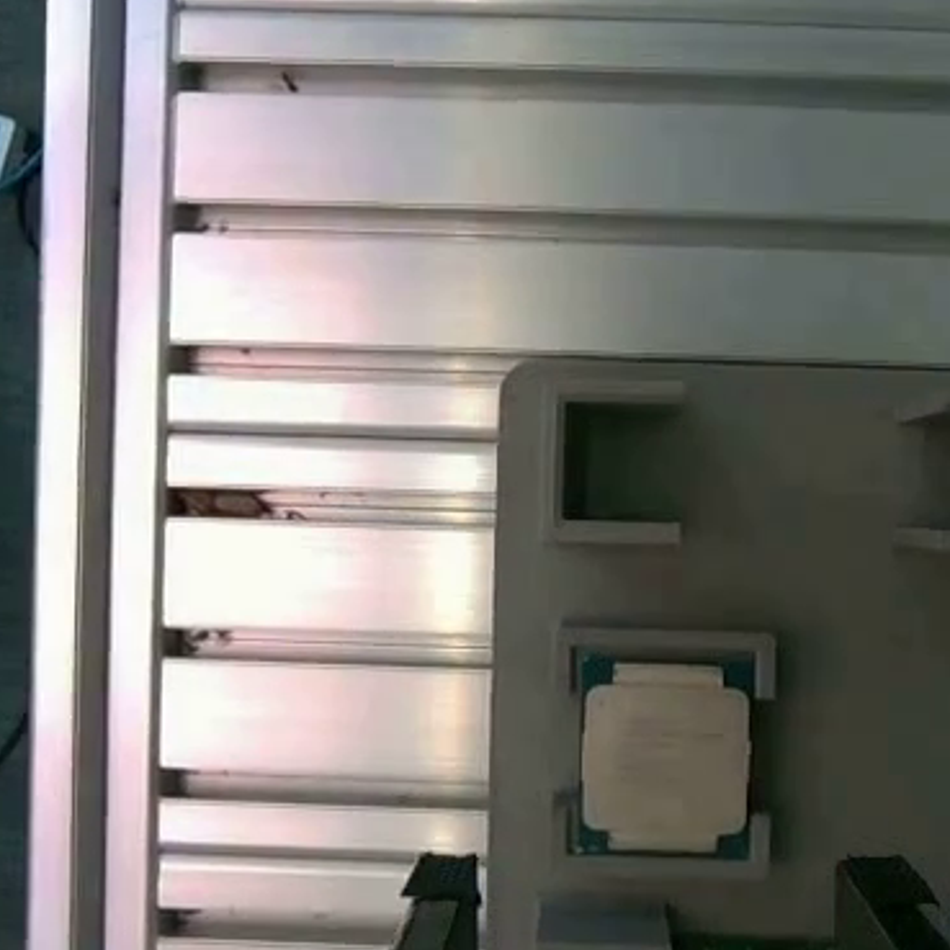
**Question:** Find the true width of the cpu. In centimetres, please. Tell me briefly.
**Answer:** Something like 4.4 cm.

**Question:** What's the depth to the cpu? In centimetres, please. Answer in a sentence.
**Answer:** The depth is 26.2 cm.

